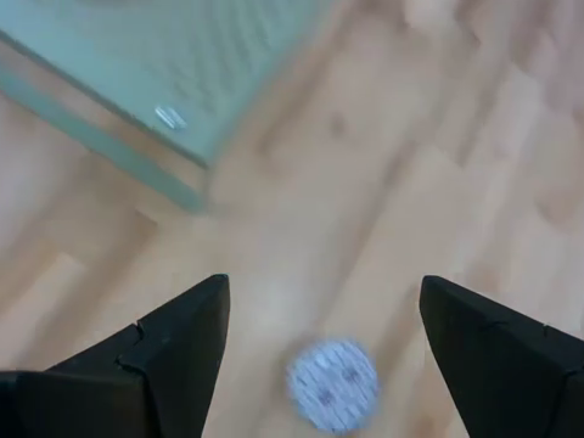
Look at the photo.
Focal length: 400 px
The gripper's remaining advance to be level with the round flower-patterned jar lid seen at x=332, y=376 is 11.9 centimeters.
Horizontally, the round flower-patterned jar lid seen at x=332, y=376 is offset from the gripper to the right.
From the hand camera's perspective, the round flower-patterned jar lid seen at x=332, y=376 is offset from the gripper centerline by 13.4 centimeters down.
